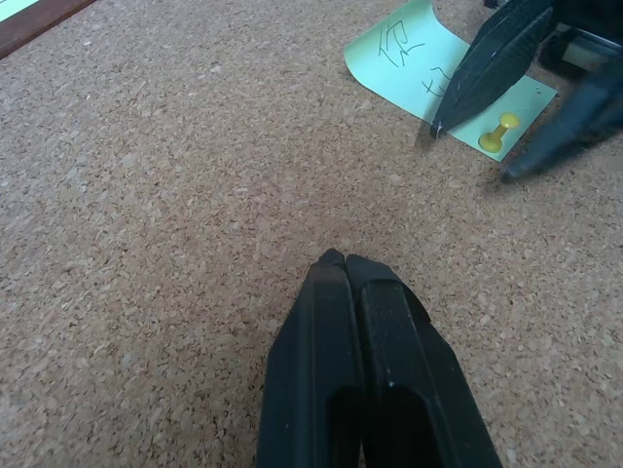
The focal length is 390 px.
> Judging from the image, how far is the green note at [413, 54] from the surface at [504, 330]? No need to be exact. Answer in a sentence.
Between the green note at [413, 54] and the surface at [504, 330], the distance is 117 millimeters.
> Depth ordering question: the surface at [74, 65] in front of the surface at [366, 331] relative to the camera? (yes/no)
no
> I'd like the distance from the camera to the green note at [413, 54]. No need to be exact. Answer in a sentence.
Relative to the camera, the green note at [413, 54] sits at a depth of 159 millimeters.
